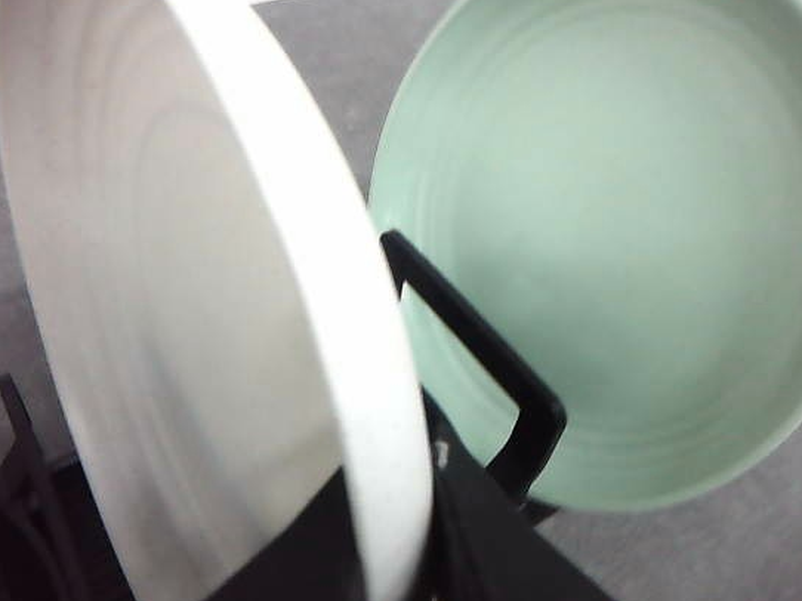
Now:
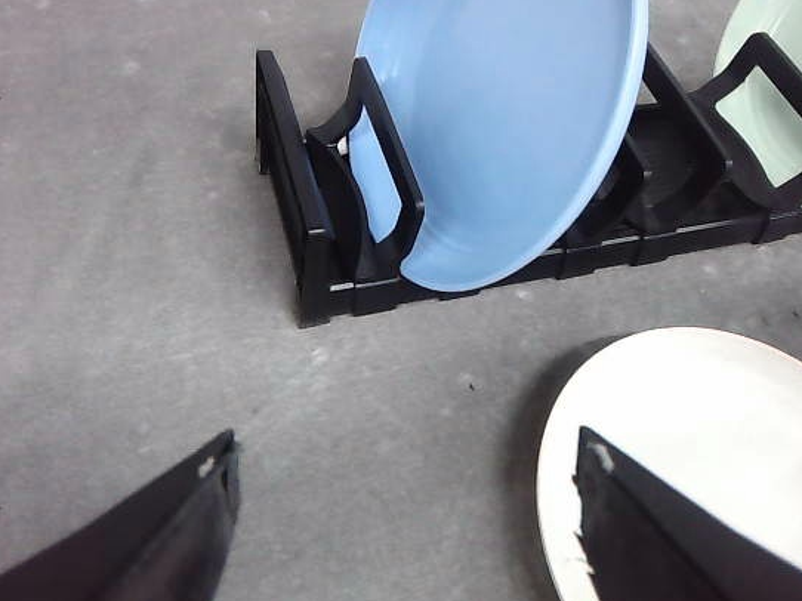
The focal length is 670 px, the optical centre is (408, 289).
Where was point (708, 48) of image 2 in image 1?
hidden
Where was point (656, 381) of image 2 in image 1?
out of view
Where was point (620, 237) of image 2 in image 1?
out of view
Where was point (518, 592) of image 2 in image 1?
out of view
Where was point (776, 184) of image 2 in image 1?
[483, 462]
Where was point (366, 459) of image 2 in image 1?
out of view
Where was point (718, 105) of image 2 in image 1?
hidden
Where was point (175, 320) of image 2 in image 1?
out of view
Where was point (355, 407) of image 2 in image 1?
out of view
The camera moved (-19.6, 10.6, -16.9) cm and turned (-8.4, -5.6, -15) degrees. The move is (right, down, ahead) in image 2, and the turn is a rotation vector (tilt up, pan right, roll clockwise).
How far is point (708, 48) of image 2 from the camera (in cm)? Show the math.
Match in image 1: hidden, so can't triangulate
Depth ≈ 56.0 cm
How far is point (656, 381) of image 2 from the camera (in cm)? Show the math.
Match in image 1: out of view, so can't triangulate
Depth ≈ 35.6 cm
